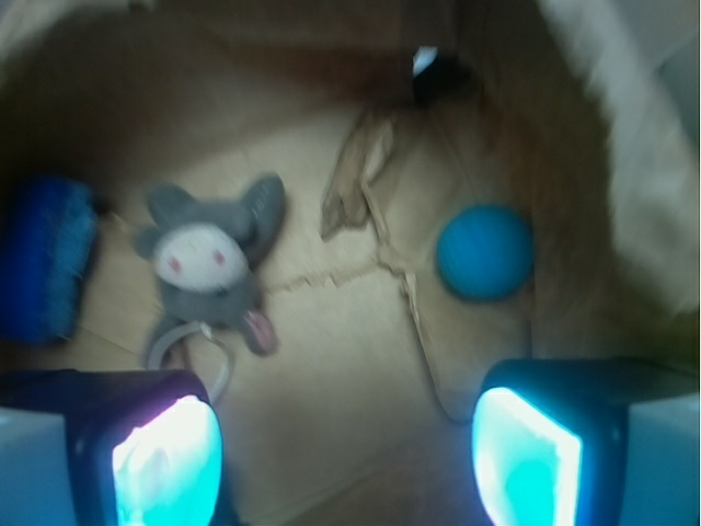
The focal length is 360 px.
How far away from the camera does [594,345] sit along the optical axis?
0.369ft

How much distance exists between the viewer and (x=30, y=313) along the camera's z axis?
0.442ft

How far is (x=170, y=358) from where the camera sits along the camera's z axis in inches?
6.27

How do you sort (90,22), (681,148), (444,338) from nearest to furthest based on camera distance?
(681,148) → (90,22) → (444,338)

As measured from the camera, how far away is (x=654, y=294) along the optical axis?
70 mm

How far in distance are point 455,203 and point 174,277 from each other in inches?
5.11

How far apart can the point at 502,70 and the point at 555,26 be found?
0.174 ft

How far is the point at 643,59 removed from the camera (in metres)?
0.06

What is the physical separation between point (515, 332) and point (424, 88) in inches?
4.86

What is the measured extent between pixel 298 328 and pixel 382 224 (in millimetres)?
62

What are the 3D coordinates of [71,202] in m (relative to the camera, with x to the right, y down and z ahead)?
(-0.105, -0.027, 0.139)

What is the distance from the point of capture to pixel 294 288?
0.561 feet

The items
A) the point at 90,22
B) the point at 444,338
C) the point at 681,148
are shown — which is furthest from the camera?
the point at 444,338

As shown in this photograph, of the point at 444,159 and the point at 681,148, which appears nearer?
the point at 681,148

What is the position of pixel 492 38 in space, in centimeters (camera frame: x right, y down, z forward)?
(4.8, -6.9, 10.4)

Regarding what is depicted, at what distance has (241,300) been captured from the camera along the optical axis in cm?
14.0

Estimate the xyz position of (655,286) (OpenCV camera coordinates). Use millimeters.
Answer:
(66, 4, 69)

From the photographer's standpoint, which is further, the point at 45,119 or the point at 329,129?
the point at 329,129

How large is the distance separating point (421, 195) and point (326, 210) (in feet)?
0.15

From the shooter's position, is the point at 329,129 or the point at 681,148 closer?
the point at 681,148

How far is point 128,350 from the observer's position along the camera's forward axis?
159mm

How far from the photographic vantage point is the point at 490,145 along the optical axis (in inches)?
6.38

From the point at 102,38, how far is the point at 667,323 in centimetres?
18.9
